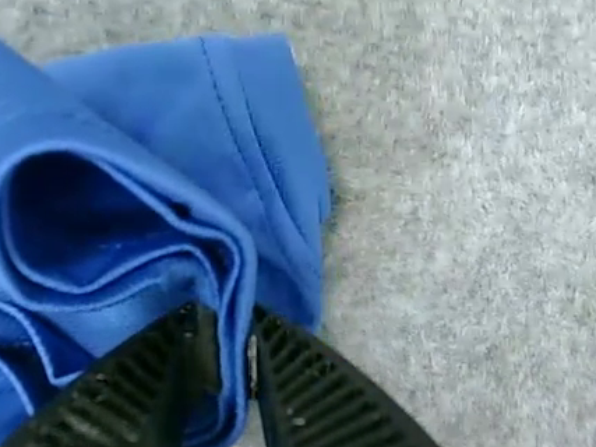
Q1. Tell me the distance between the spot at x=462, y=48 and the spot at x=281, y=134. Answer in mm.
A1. 81 mm

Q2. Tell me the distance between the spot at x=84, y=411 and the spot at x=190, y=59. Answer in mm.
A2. 101 mm

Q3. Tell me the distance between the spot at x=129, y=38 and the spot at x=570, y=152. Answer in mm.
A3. 155 mm

